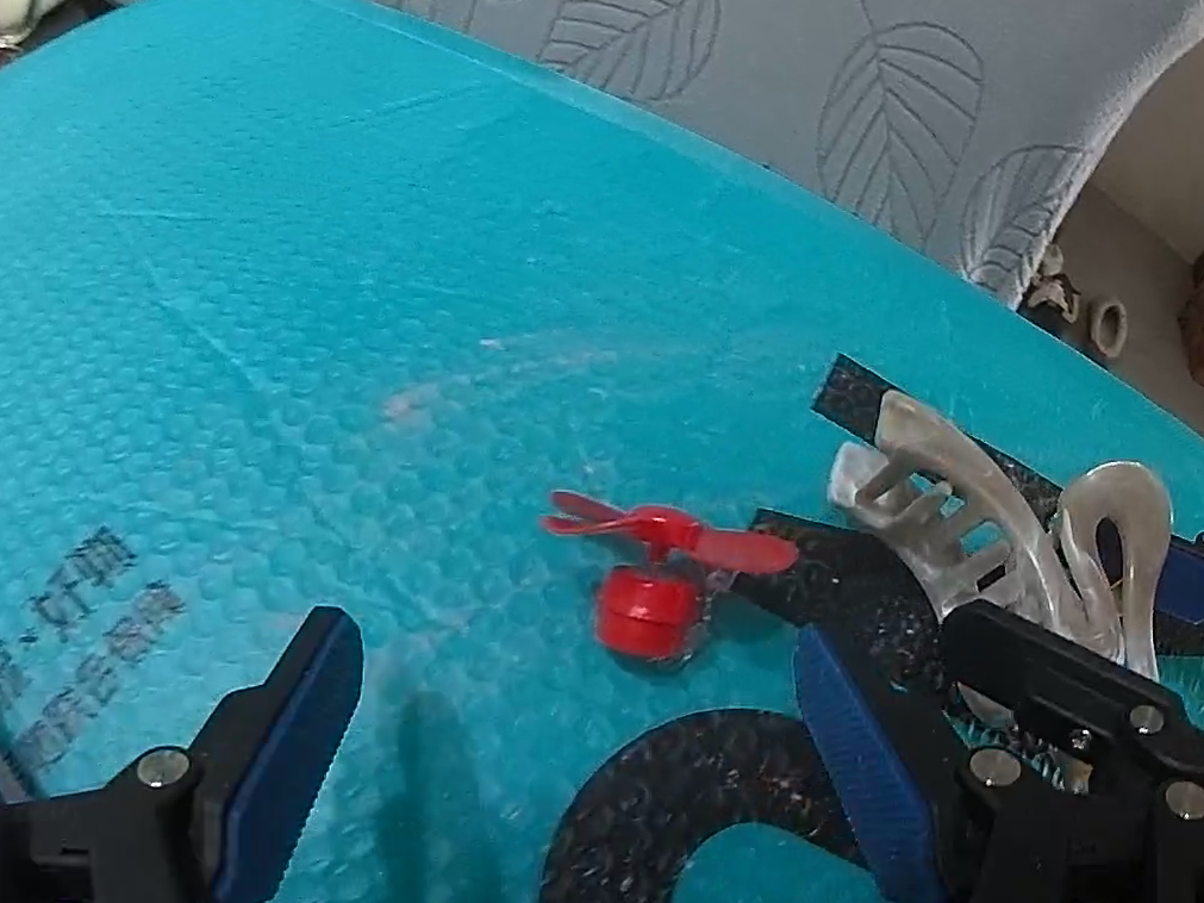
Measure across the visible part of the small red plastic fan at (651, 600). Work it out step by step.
Actual size ≈ 3.0 cm
Endpoints: (636, 657), (677, 510)
Apparent size = √((677 - 636)² + (657 - 510)²) = 153 px
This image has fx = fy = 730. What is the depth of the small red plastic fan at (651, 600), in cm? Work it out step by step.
Distance = focal length × actual size / apparent size = 730 × 3.0 / 153 = 14.3 cm
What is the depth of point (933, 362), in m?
0.21
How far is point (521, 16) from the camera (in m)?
0.36
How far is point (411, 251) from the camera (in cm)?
20.8
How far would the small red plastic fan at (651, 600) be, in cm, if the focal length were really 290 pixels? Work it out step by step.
Distance = focal length × actual size / apparent size = 290 × 3.0 / 153 = 5.7 cm
